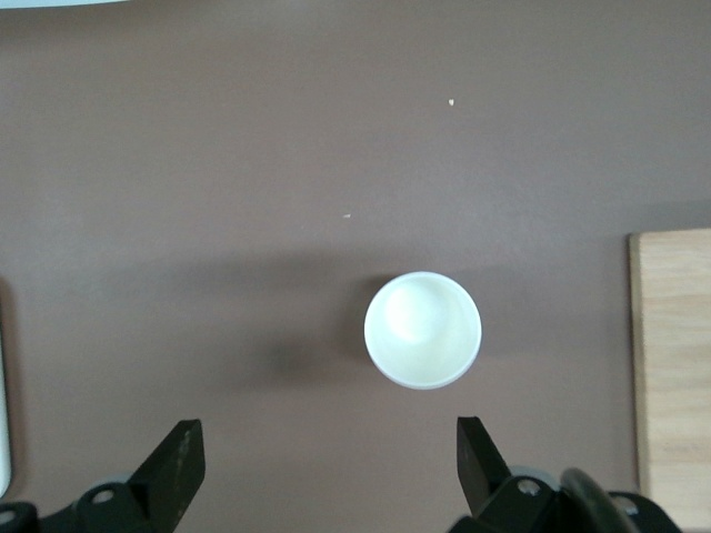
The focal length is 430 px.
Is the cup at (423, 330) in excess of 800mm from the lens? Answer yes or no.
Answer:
No
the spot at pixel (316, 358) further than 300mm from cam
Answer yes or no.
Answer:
Yes
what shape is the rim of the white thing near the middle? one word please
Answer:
round
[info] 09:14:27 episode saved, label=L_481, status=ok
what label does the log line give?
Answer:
it's L_481
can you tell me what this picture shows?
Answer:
a small white cup or bowl sits on a plain grey-brown surface, with black gripper parts at the bottom and a pale wooden board on the right.
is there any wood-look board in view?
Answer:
yes, there's a light wood-look board at the right edge.
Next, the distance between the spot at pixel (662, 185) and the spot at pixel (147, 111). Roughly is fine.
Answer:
436mm
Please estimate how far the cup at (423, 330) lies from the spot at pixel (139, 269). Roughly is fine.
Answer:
254mm
